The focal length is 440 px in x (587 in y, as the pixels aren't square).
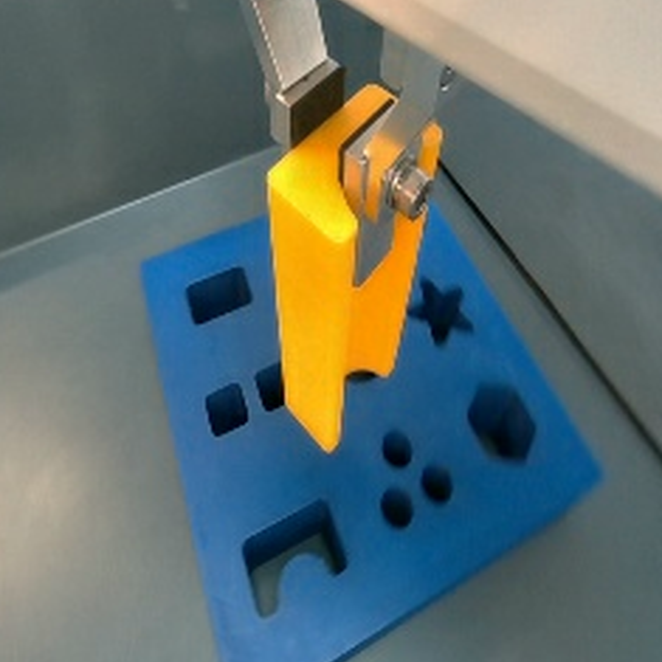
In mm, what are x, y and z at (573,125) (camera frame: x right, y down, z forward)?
(37, -23, 67)

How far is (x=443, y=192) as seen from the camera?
1.456 ft

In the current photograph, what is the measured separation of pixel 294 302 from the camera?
0.15m

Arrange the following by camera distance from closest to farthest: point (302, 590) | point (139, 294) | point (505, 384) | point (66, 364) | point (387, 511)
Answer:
point (302, 590) < point (387, 511) < point (505, 384) < point (66, 364) < point (139, 294)

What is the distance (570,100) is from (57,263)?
41.4 cm

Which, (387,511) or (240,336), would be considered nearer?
(387,511)

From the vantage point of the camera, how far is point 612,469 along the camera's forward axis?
1.055 ft

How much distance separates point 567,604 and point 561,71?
11.39 inches

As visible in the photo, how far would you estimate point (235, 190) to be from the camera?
427mm

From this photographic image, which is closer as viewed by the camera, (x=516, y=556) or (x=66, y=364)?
(x=516, y=556)

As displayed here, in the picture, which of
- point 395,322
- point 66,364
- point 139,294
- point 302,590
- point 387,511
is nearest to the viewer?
point 395,322

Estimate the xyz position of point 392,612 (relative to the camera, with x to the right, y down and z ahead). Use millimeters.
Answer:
(31, 108, 225)

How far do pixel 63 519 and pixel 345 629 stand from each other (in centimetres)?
19.3

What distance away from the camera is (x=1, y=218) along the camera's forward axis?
1.186 ft

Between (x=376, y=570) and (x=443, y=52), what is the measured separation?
205mm

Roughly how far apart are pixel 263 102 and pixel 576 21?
0.41 metres

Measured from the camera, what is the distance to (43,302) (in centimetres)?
35.3

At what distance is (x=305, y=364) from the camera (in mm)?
164

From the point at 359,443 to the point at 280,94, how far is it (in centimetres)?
17.6

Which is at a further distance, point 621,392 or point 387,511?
point 621,392

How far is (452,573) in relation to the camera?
235mm

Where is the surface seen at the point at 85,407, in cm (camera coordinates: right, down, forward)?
(-18.1, 4.2, 31.6)

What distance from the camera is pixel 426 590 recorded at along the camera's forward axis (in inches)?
9.09
